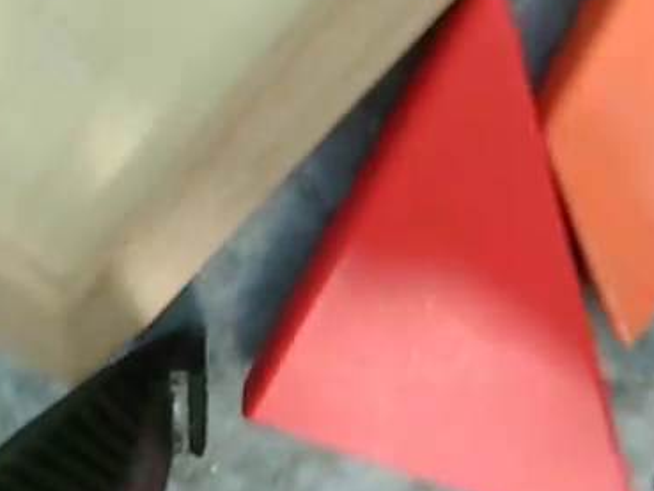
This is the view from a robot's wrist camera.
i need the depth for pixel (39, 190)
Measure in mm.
The depth is 103 millimetres.
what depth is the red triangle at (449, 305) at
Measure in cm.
10.7 centimetres, roughly.
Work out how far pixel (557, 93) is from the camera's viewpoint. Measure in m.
Roughly 0.096 metres.
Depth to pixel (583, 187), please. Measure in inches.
Approximately 4.0 inches.
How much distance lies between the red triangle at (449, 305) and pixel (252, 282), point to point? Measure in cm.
Looks like 2.8 centimetres.
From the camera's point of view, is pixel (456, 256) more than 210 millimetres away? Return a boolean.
False
